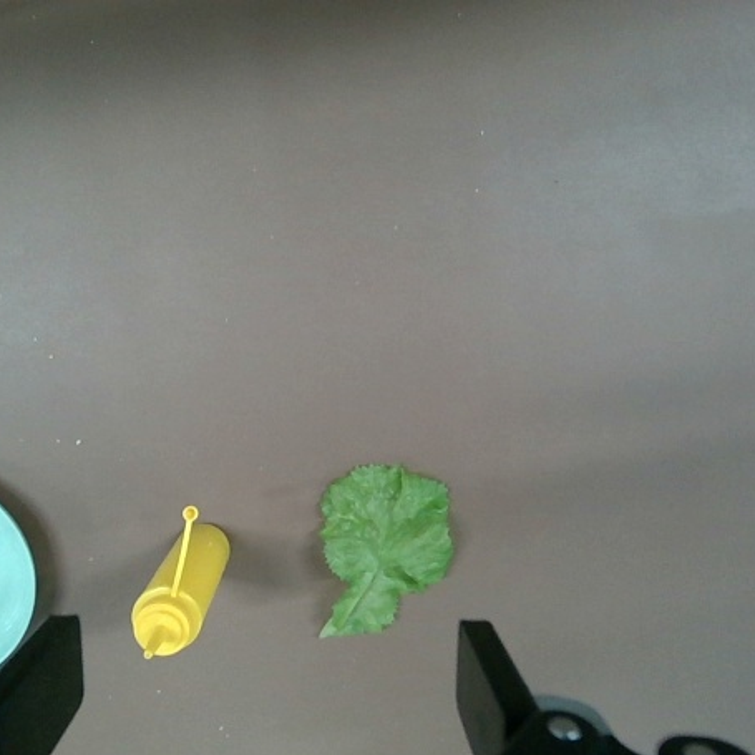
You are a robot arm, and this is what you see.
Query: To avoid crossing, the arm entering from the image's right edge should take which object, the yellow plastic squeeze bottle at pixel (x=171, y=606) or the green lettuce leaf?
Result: the green lettuce leaf
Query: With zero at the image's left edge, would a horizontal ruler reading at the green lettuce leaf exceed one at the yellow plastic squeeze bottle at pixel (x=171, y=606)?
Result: yes
